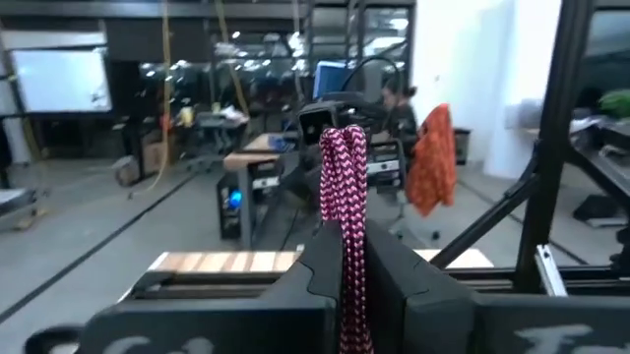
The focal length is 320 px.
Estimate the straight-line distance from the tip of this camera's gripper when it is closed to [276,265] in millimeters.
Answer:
623

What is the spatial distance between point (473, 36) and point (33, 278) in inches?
192.74

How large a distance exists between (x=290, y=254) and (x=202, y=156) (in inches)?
159.37

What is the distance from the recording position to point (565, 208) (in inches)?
124.99

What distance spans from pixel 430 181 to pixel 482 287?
1716mm

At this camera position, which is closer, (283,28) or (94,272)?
(94,272)

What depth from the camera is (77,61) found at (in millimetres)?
4008

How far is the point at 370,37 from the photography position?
4608mm

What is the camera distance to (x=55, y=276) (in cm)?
207.1

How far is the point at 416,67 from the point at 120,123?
12.615 ft

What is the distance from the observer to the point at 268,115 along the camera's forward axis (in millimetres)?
4306

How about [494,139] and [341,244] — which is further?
[494,139]

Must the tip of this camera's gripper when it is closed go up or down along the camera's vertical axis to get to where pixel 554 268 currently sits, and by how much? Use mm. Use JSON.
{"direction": "down", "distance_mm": 138}

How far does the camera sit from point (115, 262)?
2.250 metres

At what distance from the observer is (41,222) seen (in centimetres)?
288.3

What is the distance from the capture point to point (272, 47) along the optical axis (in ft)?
14.203

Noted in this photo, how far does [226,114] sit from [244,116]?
0.219 meters

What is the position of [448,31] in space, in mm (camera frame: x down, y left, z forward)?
(-1908, -1679, 4077)

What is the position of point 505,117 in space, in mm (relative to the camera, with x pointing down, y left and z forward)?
(-764, -2294, 3874)

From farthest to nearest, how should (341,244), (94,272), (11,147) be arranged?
(11,147)
(94,272)
(341,244)

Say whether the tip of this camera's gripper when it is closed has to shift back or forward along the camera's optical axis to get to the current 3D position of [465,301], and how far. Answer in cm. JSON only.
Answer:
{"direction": "back", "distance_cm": 7.1}

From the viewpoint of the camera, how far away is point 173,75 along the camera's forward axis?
421.1 centimetres

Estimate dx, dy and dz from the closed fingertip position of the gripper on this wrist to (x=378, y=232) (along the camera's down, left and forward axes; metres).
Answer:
(-0.004, -0.007, -0.017)

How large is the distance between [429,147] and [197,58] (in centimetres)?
342.7

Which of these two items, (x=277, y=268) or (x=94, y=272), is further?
(x=94, y=272)

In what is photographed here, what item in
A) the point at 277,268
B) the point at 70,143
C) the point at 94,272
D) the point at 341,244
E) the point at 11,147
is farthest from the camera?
the point at 70,143

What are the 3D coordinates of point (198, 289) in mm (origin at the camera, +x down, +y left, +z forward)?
(208, 227, 600)
